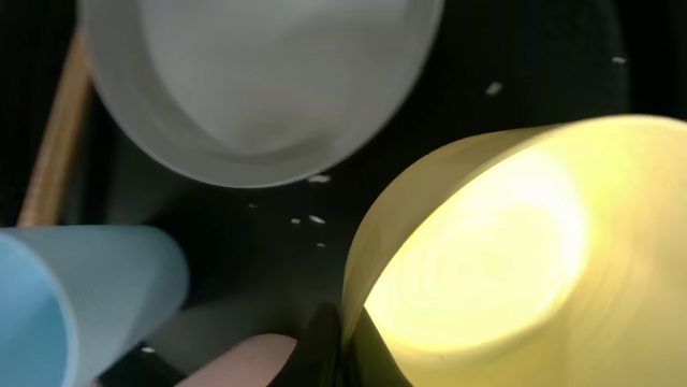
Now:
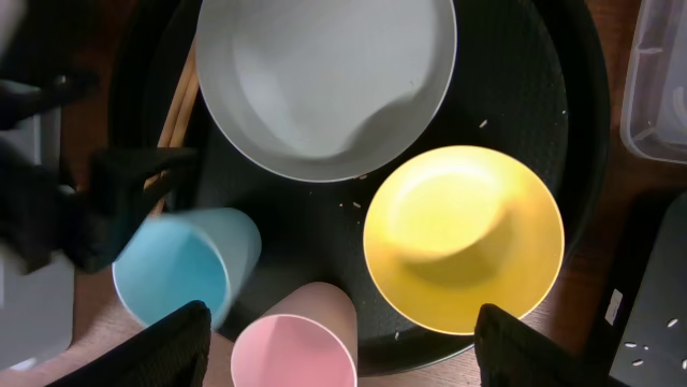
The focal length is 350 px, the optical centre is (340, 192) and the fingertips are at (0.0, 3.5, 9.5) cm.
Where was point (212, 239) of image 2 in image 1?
[52, 268]
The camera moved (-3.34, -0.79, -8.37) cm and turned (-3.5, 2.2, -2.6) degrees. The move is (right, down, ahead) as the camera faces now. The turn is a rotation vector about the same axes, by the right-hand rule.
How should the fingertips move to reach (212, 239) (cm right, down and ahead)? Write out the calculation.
In image 1: (52, 268)
Lens distortion: small
Without the rotation = (52, 268) rotated by (3.5, -2.2, 2.6) degrees = (29, 234)
Parallax in x = 29 - 212 = -183 px
Pixels from centre = 29 - 340 = -311 px
Depth = (focal length * move right - pixels from centre * move ahead) / parallax = (350 * (-3.34) - (-311) * (-8.37)) / (-183) = (-1169 - 2603.07) / (-183) = -3772.07 / (-183) = 20.6 cm
Right of the camera = (x - centre x) * depth / focal length = (212 - 340) * 20.6 / 350 = -7.5 cm
Down from the camera = (y - centre y) * depth / focal length = (239 - 192) * 20.6 / 350 = 2.8 cm
Offset = (right, down, depth) - fingertips = (-7.5, 2.8, 20.6) - (0.0, 3.5, 9.5) = (-7.5, -0.7, 11.1) cm
If I closed now, would that point be between the fingertips? no
